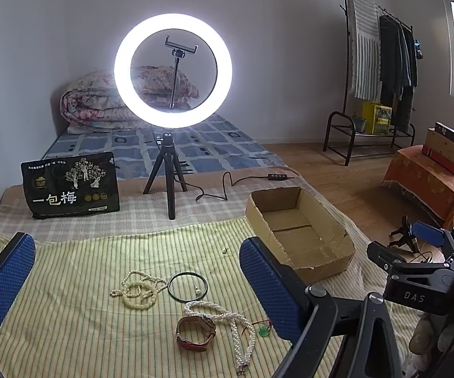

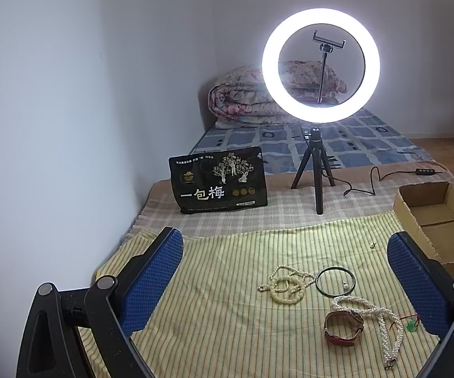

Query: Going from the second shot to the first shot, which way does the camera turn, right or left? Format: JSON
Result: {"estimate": "right"}
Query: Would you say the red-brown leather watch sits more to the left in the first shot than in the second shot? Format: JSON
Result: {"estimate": "yes"}
